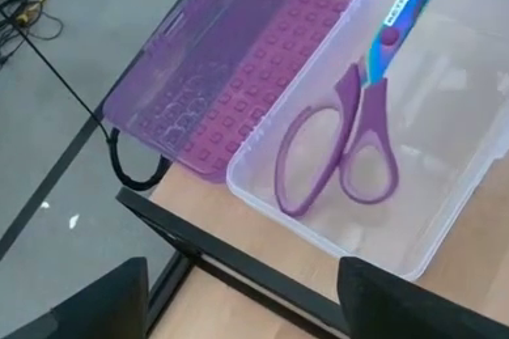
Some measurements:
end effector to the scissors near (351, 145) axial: 185mm
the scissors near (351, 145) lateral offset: Right: 86mm
